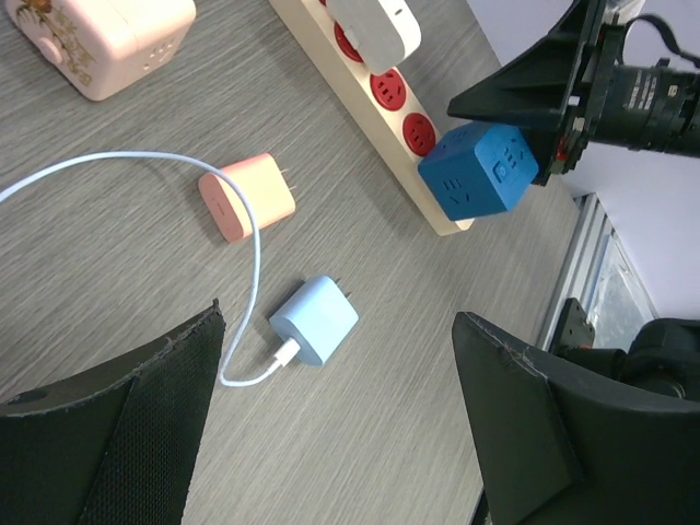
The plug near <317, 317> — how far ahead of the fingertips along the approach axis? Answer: Something like 2.6 inches.
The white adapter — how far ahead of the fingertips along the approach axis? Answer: Something like 8.9 inches.
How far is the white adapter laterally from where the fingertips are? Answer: Roughly 1.0 inches right for the white adapter.
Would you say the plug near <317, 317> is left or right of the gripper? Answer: Easy: left.
